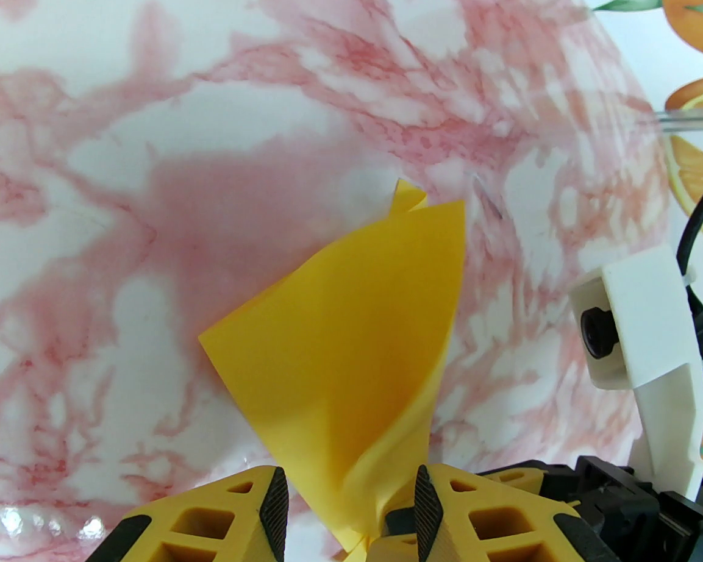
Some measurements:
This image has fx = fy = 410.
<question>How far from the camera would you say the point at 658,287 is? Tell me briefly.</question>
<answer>10.0 cm from the camera.</answer>
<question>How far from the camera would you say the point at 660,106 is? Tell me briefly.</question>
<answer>49.6 cm from the camera.</answer>
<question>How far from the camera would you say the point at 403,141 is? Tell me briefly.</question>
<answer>13.0 cm from the camera.</answer>
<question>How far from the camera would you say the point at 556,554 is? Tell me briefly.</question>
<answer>4.9 cm from the camera.</answer>
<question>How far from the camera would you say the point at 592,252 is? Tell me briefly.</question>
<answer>24.0 cm from the camera.</answer>
